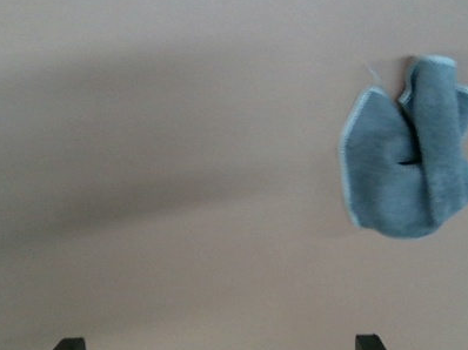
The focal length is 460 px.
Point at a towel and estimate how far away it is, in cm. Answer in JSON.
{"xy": [408, 176], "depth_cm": 42.6}
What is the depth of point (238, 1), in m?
0.370
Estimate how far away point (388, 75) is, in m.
0.415
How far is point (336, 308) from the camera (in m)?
0.507
